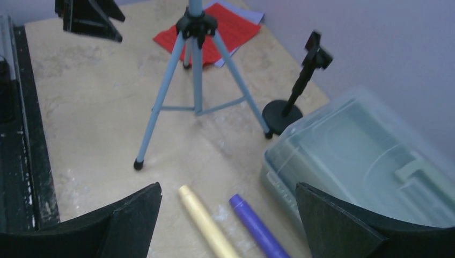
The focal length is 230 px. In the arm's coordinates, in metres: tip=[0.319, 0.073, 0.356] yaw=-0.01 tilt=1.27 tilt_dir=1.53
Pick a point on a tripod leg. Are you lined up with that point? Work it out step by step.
Tripod leg: pixel (179, 45)
Spot straight below the gripper: (211, 241)
Gap right in the image ~ -0.065 m
Gap up in the image ~ 0.252 m
Image right, in the arm's axes = (cos(yaw), sin(yaw)) = (cos(-0.01), sin(-0.01)) = (1.000, -0.010)
Image up, in the arm's axes = (-sin(yaw), cos(yaw)) = (0.010, 1.000)
Move = gap right * image right + gap up * image up = -0.065 * (1.000, -0.010) + 0.252 * (0.010, 1.000) = (-0.062, 0.253) m
New position = tip + move = (0.319, 0.073) + (-0.062, 0.253) = (0.257, 0.326) m
Length of the move = sqrt((-0.062)**2 + 0.253**2) = 0.260 m
Lined up (within 0.02 m)? 0.260 >= 0.02, so no
